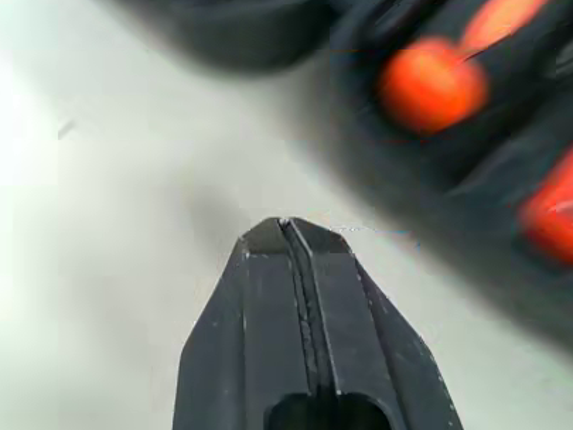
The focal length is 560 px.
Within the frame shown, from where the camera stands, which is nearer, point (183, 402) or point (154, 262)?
point (183, 402)

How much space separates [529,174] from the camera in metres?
0.13

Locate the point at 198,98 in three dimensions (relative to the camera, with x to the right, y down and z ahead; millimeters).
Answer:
(-25, -34, 160)

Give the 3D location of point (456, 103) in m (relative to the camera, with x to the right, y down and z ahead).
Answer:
(0.039, -0.026, 0.133)

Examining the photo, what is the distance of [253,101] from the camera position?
0.522ft

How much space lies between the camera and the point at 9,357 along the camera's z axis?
130 millimetres

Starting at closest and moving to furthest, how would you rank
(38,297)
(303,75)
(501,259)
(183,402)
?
(183,402), (501,259), (38,297), (303,75)

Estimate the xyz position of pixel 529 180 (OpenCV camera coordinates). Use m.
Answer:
(0.053, -0.008, 0.127)

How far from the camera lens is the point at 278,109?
15.8 centimetres

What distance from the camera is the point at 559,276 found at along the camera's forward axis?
0.372 ft

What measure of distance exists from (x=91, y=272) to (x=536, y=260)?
102 mm

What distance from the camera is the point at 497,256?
0.12 m

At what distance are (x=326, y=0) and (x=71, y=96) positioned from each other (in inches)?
3.08

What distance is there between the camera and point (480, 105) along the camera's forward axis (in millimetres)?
136

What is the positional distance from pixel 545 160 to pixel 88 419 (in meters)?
0.12

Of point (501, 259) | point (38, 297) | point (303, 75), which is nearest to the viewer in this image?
point (501, 259)

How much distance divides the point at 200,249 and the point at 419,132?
6.0 cm

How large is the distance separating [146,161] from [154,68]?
0.03 metres

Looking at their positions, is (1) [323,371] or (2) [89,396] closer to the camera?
(1) [323,371]

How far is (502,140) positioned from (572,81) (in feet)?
0.09

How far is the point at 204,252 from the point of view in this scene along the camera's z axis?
0.14 meters

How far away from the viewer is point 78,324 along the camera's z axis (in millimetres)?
133

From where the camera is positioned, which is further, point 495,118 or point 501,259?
point 495,118
